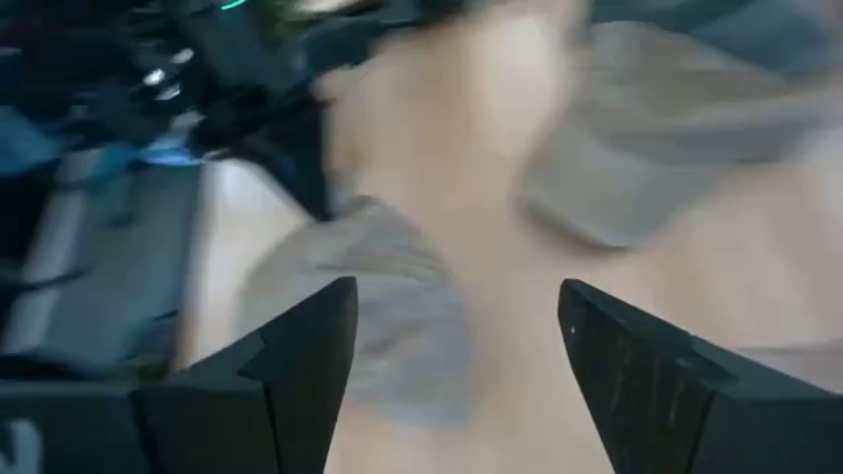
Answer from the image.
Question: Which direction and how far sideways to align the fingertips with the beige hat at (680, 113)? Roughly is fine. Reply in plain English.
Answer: Taken left-right from the claw, the beige hat at (680, 113) is located 190 mm to the right.

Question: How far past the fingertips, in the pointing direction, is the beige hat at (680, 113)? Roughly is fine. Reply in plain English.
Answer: In the pointing direction, the distance still to close between the jaws and the beige hat at (680, 113) is 250 mm.

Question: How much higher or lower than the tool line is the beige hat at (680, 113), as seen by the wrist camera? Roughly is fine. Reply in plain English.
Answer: Looking through the wrist camera, the vertical separation between the gripper's forward line and the beige hat at (680, 113) is 30 mm up.

